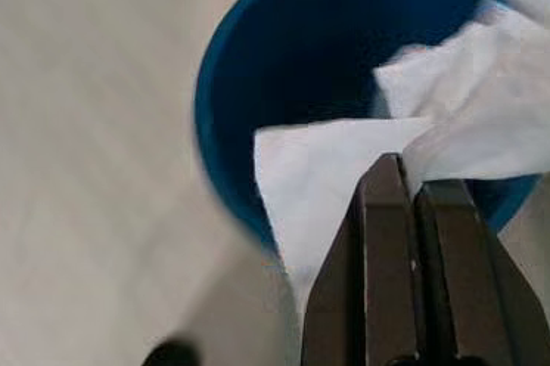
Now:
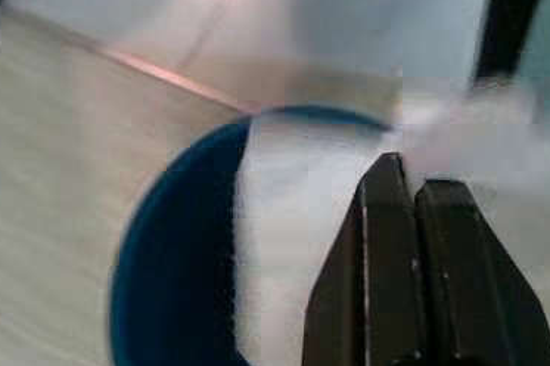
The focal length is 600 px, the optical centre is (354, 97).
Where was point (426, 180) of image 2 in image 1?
on the gripper
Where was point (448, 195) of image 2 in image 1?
on the gripper
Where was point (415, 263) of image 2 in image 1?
on the gripper
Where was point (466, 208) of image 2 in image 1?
on the gripper
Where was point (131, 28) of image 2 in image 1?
out of view
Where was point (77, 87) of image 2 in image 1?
out of view
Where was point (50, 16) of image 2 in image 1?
out of view
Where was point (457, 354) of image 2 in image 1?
on the gripper
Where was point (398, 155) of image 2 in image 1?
on the gripper
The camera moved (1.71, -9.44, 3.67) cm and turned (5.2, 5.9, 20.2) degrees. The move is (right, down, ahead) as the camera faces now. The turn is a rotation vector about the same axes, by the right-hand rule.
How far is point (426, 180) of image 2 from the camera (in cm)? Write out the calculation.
In image 1: it moves with the camera, so can't triangulate
Depth ≈ 9.5 cm
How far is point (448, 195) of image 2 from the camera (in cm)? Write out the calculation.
In image 1: it moves with the camera, so can't triangulate
Depth ≈ 8.7 cm
